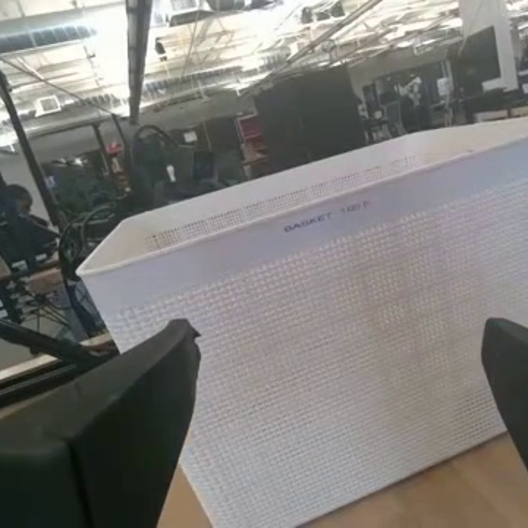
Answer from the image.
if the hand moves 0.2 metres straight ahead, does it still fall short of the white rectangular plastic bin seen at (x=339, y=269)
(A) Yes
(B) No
B
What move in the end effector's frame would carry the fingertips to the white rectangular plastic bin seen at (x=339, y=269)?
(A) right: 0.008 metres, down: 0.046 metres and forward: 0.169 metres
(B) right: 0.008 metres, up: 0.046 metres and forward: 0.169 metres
A
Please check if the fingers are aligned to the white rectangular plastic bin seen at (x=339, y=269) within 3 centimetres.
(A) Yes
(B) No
B
